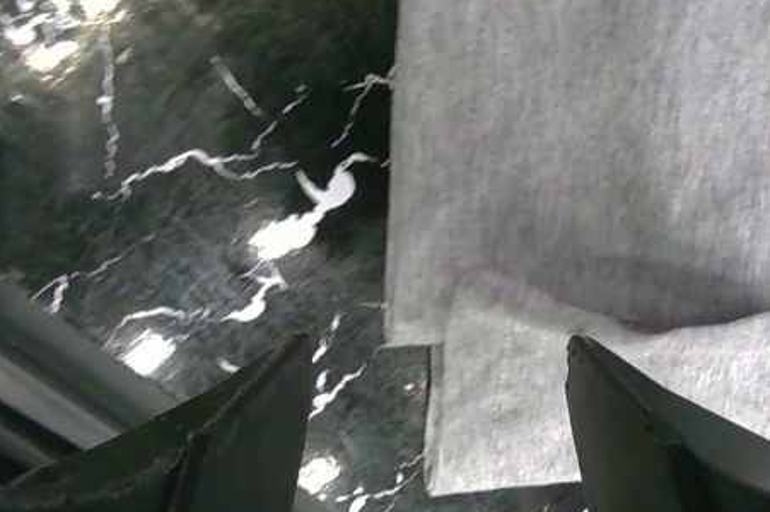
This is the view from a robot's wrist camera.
(1) If the gripper moves 10 cm in the direction it points, is it still short of the grey cloth at (687, 99), or not? Answer yes or no.
Solution: No
(2) Which side would I find the grey cloth at (687, 99) on relative to my fingers, left or right?
Solution: Right
